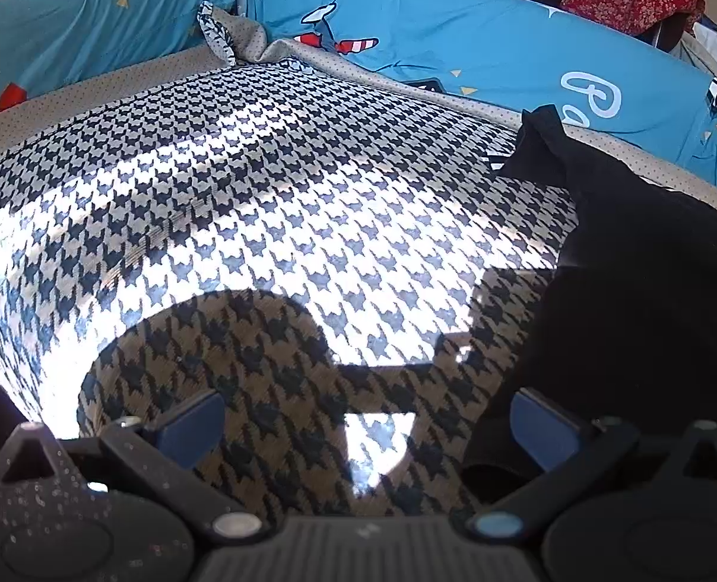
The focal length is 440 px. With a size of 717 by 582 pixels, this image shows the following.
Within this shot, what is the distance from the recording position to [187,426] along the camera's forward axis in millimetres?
109

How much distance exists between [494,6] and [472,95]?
143 mm

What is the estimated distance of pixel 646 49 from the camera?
0.43m

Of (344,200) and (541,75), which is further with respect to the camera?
(541,75)

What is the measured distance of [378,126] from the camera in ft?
1.48

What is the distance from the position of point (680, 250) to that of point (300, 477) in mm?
357

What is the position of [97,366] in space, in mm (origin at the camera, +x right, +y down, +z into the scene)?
(-137, 40, 201)

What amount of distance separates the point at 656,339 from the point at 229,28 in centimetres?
63.5

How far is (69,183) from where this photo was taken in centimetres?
29.2

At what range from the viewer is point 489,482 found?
0.560 feet

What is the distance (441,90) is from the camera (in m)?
0.52

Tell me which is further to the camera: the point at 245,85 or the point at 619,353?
the point at 245,85

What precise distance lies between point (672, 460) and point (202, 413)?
12.0cm

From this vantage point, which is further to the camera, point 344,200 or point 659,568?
point 344,200

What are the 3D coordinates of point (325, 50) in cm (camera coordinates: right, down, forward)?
(-5.0, -35.5, 58.5)

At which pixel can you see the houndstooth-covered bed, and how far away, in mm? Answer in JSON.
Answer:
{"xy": [251, 191], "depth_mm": 325}

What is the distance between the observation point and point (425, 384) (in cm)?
21.1

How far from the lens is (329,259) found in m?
0.27
